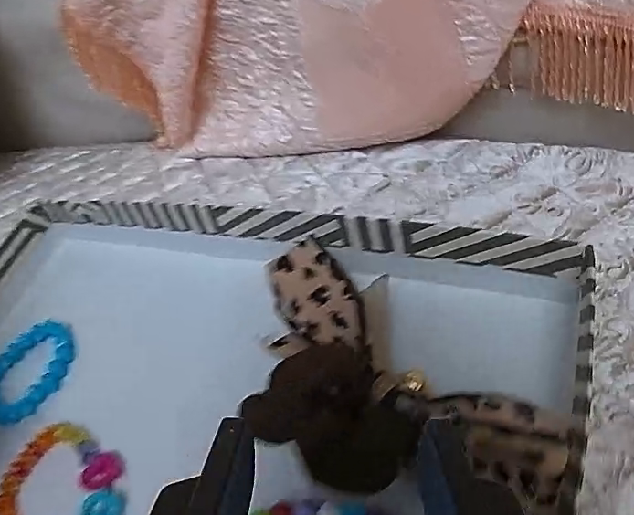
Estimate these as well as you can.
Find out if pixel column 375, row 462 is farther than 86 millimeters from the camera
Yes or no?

yes

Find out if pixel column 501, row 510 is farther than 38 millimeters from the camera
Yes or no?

yes

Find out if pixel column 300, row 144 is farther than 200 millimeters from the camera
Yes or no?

yes

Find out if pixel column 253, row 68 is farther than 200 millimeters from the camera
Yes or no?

yes

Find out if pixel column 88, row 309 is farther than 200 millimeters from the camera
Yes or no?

yes

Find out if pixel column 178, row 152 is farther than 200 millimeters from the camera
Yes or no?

yes

